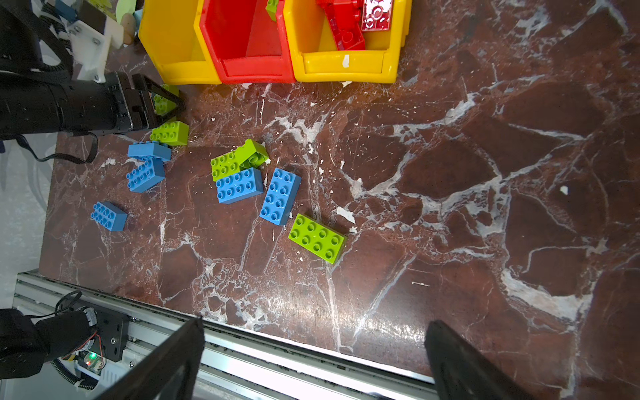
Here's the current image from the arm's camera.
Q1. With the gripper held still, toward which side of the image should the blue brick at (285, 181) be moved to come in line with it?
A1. right

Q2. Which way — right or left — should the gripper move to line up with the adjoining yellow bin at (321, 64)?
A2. right

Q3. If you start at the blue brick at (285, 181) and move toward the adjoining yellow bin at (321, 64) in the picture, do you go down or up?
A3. up

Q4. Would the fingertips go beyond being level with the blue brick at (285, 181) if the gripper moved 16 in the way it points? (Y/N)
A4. Y

